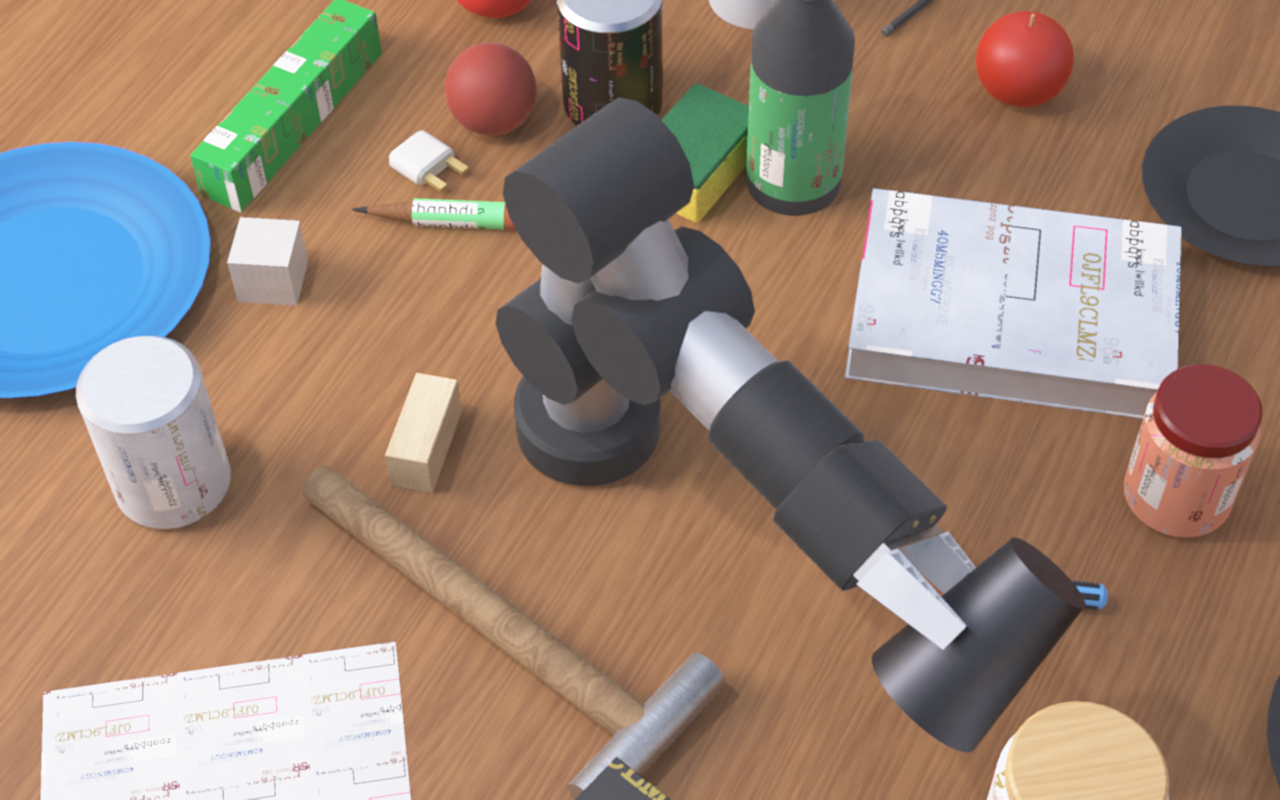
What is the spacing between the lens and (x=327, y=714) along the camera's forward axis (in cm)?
117.1

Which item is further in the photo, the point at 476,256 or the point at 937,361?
the point at 476,256

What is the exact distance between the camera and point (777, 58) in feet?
4.26

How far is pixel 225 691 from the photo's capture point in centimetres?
118.1

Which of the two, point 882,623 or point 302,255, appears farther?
point 302,255

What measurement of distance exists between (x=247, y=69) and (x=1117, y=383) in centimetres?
69.0

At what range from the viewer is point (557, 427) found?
1.25 metres

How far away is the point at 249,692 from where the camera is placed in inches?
46.48

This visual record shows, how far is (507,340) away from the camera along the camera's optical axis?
1.21m

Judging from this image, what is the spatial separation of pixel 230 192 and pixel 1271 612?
753mm

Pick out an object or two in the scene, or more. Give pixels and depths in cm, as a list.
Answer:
- can (154, 431): 116.9 cm
- hammer (527, 637): 117.2 cm

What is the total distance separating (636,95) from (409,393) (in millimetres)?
300

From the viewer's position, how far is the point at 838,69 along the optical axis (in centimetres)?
130.4

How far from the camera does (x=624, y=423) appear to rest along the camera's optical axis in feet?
4.11

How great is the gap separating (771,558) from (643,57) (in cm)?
38.6

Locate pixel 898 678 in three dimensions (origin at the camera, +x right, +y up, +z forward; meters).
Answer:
(0.138, -0.148, 1.055)

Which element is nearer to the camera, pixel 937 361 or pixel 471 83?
pixel 937 361

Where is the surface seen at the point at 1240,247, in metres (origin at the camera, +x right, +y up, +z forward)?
(0.414, 0.105, 1.368)
